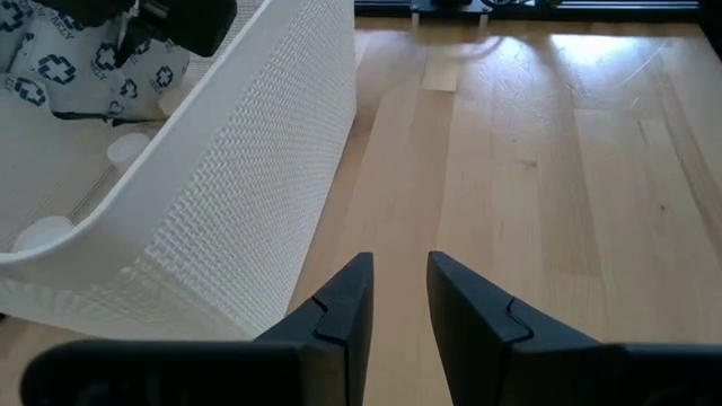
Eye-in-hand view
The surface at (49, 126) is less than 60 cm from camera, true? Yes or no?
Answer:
yes
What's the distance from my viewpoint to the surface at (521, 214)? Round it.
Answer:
35 cm
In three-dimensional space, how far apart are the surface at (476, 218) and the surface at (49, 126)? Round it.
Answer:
42 cm
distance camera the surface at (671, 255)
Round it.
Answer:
31 cm
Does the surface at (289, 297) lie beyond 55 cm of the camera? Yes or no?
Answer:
no
